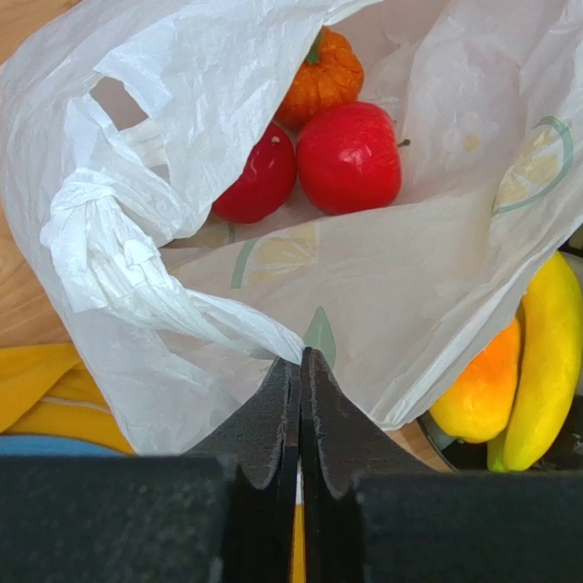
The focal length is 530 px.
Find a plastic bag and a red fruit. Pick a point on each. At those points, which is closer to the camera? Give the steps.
Plastic bag: pixel (514, 83), depth ~ 32.0 cm
Red fruit: pixel (255, 195), depth ~ 35.9 cm
Depths: 32.0 < 35.9
Closer to the camera: plastic bag
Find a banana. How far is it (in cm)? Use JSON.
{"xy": [554, 304], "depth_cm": 31.8}
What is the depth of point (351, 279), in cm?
27.2
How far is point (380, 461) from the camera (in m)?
0.077
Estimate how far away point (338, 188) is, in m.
0.355
